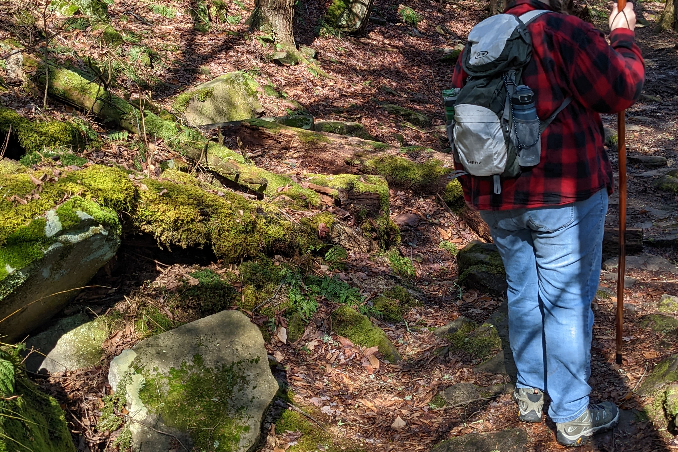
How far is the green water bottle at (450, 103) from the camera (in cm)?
336.5
